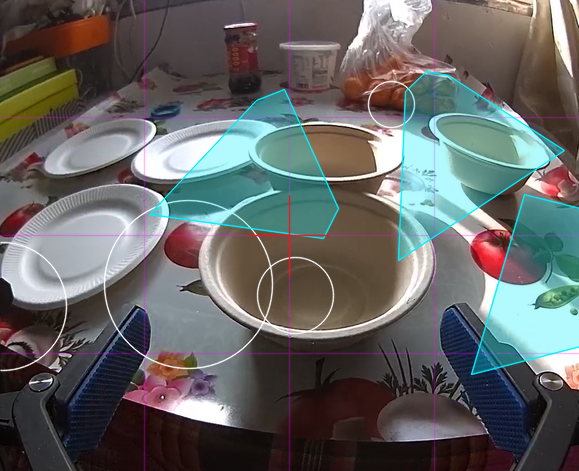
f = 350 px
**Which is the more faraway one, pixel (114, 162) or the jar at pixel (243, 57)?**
The jar at pixel (243, 57) sits farther back.

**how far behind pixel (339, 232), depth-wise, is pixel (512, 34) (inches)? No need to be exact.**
The gap is 14 inches.

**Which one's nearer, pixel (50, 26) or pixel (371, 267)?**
That's pixel (371, 267).

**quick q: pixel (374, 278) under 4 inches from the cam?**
No.

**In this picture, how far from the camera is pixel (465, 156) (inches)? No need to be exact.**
I'd estimate 11 inches.

